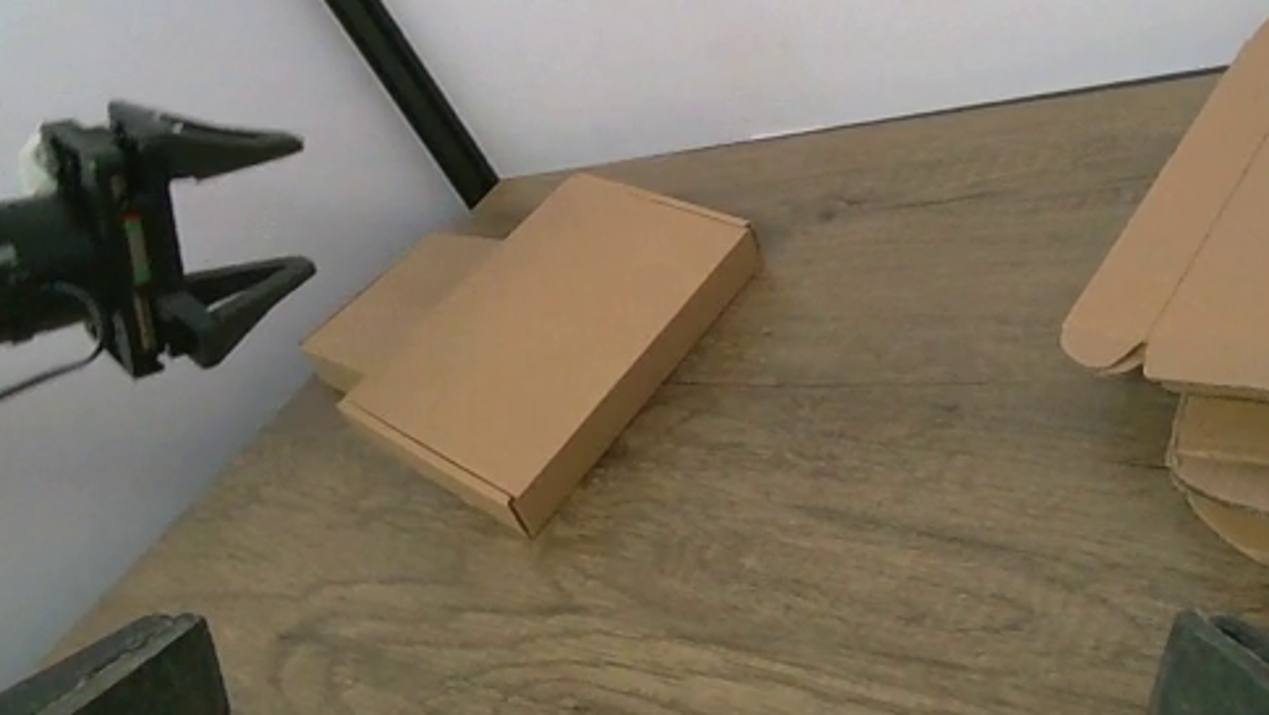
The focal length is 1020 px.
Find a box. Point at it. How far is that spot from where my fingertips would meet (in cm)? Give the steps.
Where the fingertips would meet: at (686, 680), depth ~ 9.5 cm
Box: at (537, 357), depth ~ 53.8 cm
Ahead = object depth - fingertip depth = 53.8 - 9.5 = 44.3 cm
Right of the fingertips ~ -7.1 cm
Down from the fingertips ~ -1.0 cm
Straight-line distance = sqrt(ahead**2 + right**2 + down**2) = sqrt(44.3**2 + (-7.1)**2 + (-1.0)**2) = 44.9 cm
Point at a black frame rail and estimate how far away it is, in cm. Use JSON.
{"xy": [456, 147], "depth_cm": 91.4}
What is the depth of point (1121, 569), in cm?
32.7
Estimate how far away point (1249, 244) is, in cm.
37.2
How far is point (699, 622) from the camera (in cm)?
39.4
